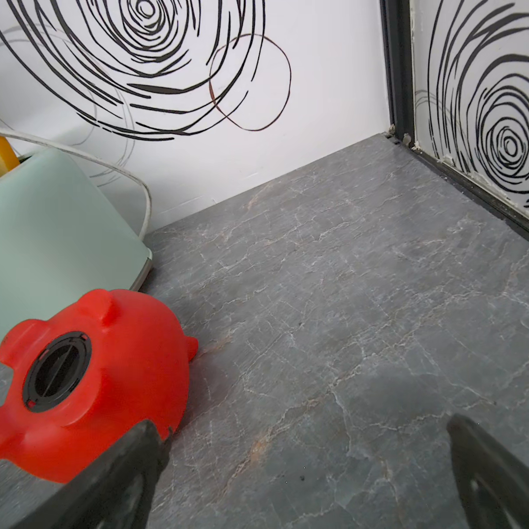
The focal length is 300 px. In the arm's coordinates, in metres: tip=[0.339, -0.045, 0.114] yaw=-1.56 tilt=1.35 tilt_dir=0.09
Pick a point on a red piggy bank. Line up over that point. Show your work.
Red piggy bank: at (98, 364)
Spot straight below the gripper: (362, 517)
Error right in the image ≈ -0.125 m
Error up in the image ≈ 0.052 m
Image right, in the arm's axes = (cos(yaw), sin(yaw)) = (cos(-1.56), sin(-1.56)) = (0.011, -1.000)
Image up, in the arm's axes = (-sin(yaw), cos(yaw)) = (1.000, 0.011)
Move = error right × image right + error up × image up = -0.125 × (0.011, -1.000) + 0.052 × (1.000, 0.011) = (0.051, 0.126) m
New position = tip + move = (0.339, -0.045) + (0.051, 0.126) = (0.390, 0.081) m
Distance to move = √(0.051² + 0.126²) = 0.136 m
Lined up to begin with (within 0.02 m)? 0.136 ≥ 0.02, so no
